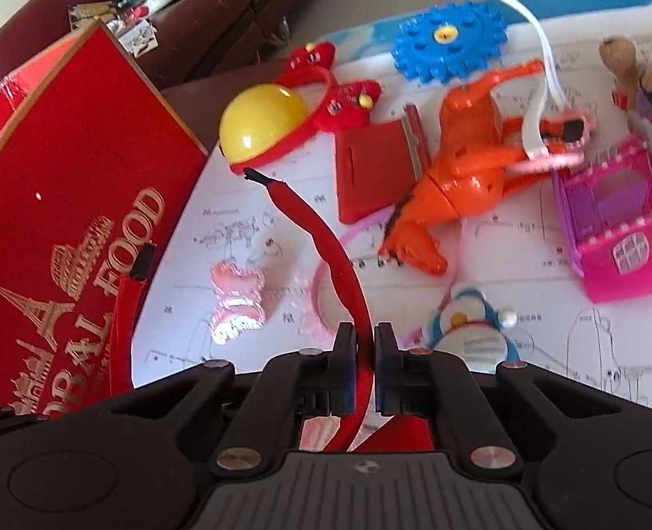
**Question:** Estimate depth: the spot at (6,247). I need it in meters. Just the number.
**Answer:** 0.295

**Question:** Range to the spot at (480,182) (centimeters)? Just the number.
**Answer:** 25.6

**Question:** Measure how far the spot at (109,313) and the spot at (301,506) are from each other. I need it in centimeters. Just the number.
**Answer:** 40.8

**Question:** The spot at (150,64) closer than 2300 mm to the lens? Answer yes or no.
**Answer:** Yes.

